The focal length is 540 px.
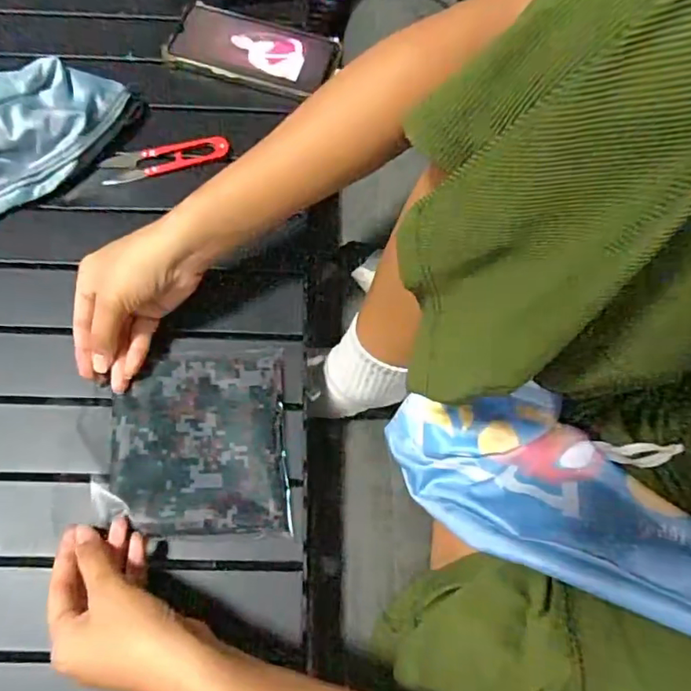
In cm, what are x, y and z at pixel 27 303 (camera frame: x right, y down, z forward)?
(-26.4, -3.4, 41.6)

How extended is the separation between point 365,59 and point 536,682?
390 millimetres

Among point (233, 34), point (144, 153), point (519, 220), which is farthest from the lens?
point (233, 34)

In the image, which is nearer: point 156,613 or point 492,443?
point 156,613

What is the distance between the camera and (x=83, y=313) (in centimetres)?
37.5

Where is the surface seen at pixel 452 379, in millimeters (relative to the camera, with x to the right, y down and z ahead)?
(60, 21, 321)

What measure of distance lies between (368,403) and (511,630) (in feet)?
0.661

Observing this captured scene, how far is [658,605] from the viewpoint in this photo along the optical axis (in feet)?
1.134

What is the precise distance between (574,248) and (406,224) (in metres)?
0.076

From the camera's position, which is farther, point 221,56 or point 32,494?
point 221,56

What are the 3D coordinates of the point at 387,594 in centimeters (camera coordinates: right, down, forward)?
(3.2, 20.1, 43.3)

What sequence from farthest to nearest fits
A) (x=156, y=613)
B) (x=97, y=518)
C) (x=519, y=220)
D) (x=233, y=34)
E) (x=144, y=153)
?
(x=233, y=34) > (x=144, y=153) > (x=97, y=518) > (x=156, y=613) > (x=519, y=220)

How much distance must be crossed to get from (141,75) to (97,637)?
48.6 centimetres

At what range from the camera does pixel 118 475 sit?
355 mm

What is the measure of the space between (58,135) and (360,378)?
0.331 meters

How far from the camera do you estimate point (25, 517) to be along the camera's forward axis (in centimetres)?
35.6

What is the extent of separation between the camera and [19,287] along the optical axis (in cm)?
41.8

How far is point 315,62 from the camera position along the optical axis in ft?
1.783

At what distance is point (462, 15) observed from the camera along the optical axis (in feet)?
1.093

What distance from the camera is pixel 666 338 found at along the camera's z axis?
0.871ft

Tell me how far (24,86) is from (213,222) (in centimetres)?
26.3

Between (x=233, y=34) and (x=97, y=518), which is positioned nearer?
(x=97, y=518)

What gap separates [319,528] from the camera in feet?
1.524
